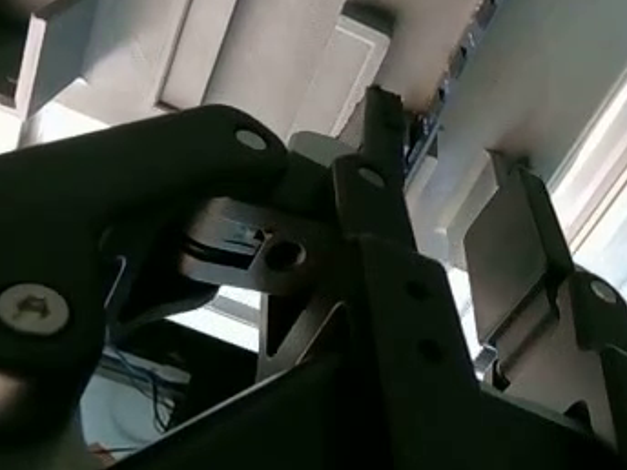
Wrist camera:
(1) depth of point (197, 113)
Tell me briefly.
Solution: The estimated depth of point (197, 113) from the camera is 11.5cm.
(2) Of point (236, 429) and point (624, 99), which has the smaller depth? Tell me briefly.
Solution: Of point (236, 429) and point (624, 99), the camera is closer to point (236, 429).
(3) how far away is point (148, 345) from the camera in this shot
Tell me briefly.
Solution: Seen from the camera, point (148, 345) lies at a depth of 124.8cm.
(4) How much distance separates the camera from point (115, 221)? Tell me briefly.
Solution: From where the picture was taken, point (115, 221) is about 9.1cm away.
